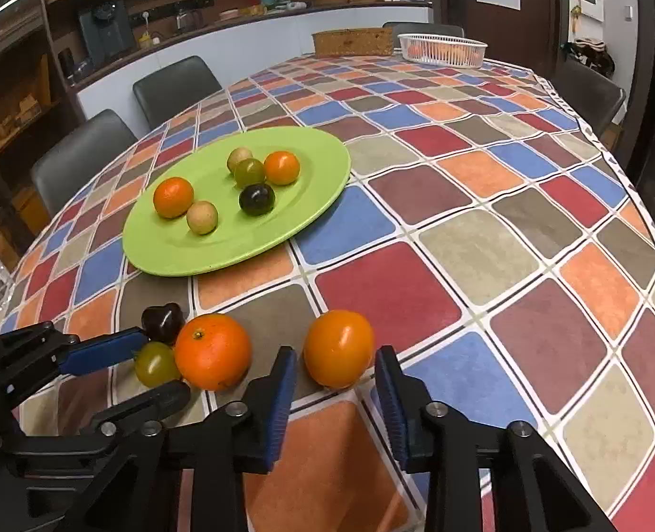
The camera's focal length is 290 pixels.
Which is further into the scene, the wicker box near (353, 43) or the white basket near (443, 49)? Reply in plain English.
That would be the wicker box.

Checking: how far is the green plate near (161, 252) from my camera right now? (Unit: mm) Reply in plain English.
Close to 200 millimeters.

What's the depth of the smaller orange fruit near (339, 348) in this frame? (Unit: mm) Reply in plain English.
122 millimeters, roughly.

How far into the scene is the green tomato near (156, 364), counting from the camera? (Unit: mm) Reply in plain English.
The green tomato near (156, 364) sits about 131 millimeters away.

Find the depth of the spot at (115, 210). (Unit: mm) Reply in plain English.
Depth: 307 millimeters.

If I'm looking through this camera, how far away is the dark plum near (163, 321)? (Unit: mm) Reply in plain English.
152 millimeters from the camera.

